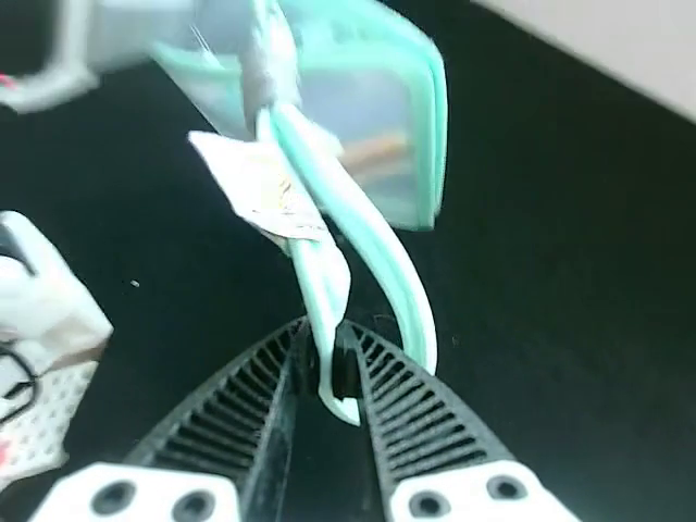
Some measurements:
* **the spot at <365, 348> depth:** 12.6 centimetres
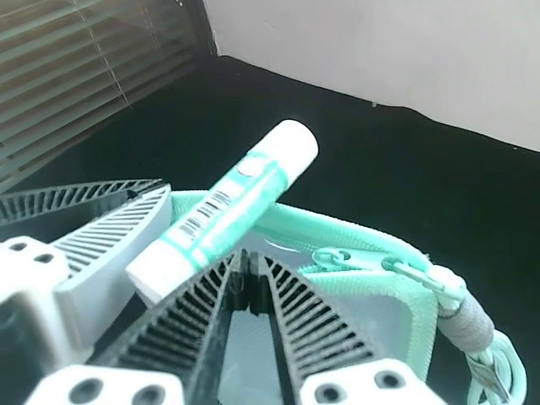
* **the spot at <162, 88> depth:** 73.3 centimetres
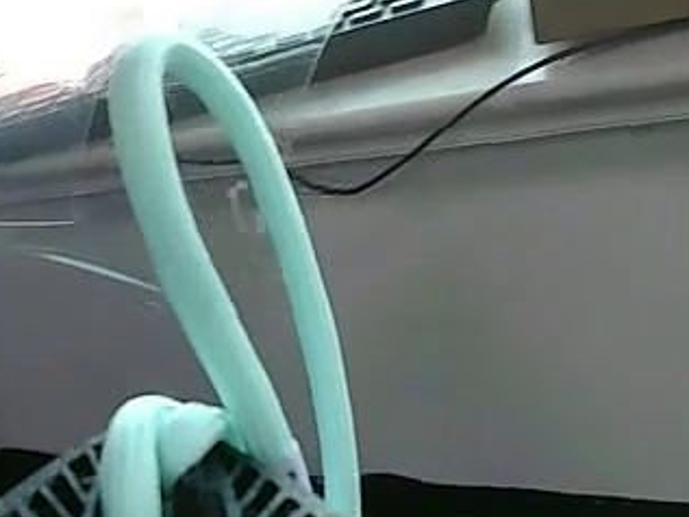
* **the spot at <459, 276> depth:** 52.2 centimetres
